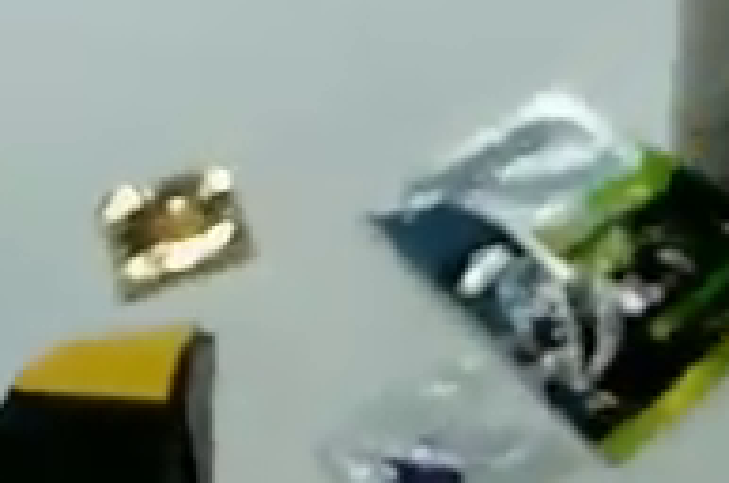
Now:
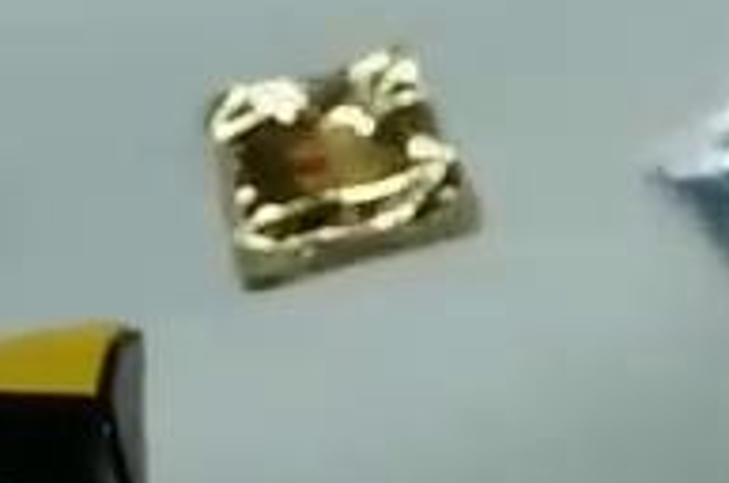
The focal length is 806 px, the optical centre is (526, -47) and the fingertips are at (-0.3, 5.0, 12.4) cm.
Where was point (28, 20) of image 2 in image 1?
out of view
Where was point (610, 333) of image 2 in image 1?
[323, 308]
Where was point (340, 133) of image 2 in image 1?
[177, 211]
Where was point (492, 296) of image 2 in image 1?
[260, 296]
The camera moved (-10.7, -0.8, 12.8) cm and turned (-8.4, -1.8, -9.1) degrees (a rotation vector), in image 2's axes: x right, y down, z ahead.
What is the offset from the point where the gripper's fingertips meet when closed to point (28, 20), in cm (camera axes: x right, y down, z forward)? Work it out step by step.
Match in image 1: out of view, so can't triangulate
Depth by eye ≈ 24.0 cm
Right of the camera ≈ -17.3 cm
Down from the camera ≈ 2.3 cm
Offset = (right, down, depth) − fingertips = (-17.3, 2.3, 24.0) − (-0.3, 5.0, 12.4) = (-17.0, -2.7, 11.6) cm
Would the fingertips close on that exact spot? no
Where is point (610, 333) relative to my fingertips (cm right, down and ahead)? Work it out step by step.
Match in image 1: (323, 308)
Lens distortion: too large to triangulate
Depth by eye ≈ 17.3 cm
Right of the camera ≈ 2.0 cm
Down from the camera ≈ 8.9 cm
Offset = (right, down, depth) − fingertips = (2.0, 8.9, 17.3) − (-0.3, 5.0, 12.4) = (2.3, 3.9, 4.9) cm
Would the fingertips close on that exact spot? no
